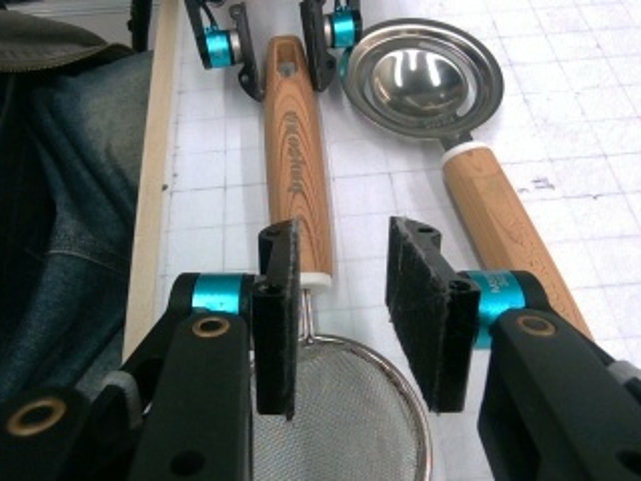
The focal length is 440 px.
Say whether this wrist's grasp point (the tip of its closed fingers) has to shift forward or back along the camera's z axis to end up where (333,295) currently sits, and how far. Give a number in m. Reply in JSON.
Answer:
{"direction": "forward", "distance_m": 0.054}

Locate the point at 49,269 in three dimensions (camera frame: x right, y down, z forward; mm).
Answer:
(-162, 17, 251)

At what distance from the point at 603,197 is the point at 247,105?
0.534 ft

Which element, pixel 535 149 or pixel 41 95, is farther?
pixel 41 95

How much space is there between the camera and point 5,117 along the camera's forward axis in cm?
26.5

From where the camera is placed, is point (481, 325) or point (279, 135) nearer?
point (481, 325)

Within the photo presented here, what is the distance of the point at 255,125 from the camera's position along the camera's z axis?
204 mm

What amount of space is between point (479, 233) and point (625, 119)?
10.6cm

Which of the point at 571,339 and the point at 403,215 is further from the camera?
the point at 403,215

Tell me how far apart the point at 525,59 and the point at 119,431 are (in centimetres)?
24.1

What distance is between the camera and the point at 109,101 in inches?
12.52

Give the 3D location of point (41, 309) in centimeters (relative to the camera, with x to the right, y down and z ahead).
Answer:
(-16.1, 4.0, 24.3)

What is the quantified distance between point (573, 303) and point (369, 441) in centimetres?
8.3

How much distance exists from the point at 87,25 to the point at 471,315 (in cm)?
143.3

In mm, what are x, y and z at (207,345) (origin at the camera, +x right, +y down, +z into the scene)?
(-17, 15, 63)

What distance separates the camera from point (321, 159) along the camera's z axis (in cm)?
17.9

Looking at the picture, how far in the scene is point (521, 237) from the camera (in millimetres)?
156

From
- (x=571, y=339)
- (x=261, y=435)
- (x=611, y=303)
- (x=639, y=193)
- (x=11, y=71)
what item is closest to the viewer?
(x=571, y=339)

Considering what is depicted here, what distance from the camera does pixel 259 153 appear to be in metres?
0.197

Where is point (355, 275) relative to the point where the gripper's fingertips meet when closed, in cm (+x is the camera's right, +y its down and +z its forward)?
(1.0, 0.7, 5.8)

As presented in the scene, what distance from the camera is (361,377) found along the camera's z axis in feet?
0.501

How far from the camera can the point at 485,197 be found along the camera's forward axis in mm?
163

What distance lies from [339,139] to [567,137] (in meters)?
0.103

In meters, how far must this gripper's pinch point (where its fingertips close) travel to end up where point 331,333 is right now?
0.055

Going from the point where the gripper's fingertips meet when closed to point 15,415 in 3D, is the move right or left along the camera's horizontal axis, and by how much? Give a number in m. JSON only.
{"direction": "left", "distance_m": 0.041}

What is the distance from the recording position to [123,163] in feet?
1.020

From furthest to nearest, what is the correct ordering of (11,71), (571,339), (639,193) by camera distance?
(11,71) → (639,193) → (571,339)
